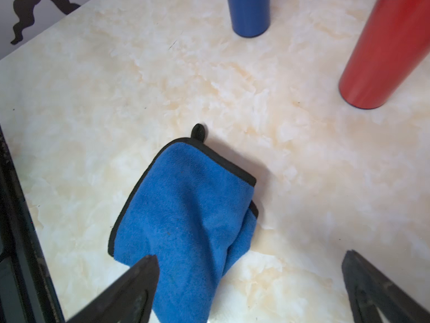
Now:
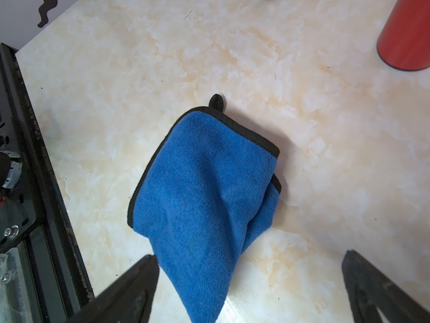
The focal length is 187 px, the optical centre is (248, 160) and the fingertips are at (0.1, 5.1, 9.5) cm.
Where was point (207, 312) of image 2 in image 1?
out of view
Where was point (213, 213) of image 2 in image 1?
[195, 241]
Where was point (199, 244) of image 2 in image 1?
[181, 272]
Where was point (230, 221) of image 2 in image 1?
[211, 248]
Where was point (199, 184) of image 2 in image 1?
[182, 214]
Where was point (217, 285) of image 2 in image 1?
[199, 311]
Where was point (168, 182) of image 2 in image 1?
[151, 213]
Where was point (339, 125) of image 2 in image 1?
[308, 154]
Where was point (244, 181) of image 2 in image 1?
[224, 210]
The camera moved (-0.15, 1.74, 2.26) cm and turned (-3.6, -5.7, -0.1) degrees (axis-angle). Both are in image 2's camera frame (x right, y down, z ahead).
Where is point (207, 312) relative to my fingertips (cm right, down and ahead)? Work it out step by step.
Match in image 1: out of view, so can't triangulate
Depth ≈ 14.6 cm
Right of the camera ≈ -3.2 cm
Down from the camera ≈ 11.1 cm
From the fingertips = (right, down, depth) - fingertips = (-3.2, 11.1, 14.6) - (0.1, 5.1, 9.5) = (-3.3, 6.0, 5.1) cm
If I closed now, would that point be between the fingertips? no
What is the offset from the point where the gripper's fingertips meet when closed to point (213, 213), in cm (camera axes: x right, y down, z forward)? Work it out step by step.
Match in image 1: (195, 241)
Lens distortion: small, but non-square pixels can throw off triangulation
Depth ≈ 16.9 cm
Right of the camera ≈ -3.2 cm
Down from the camera ≈ 4.5 cm
From the fingertips = (right, down, depth) - fingertips = (-3.2, 4.5, 16.9) - (0.1, 5.1, 9.5) = (-3.3, -0.6, 7.4) cm
If I closed now, would that point be between the fingertips? no
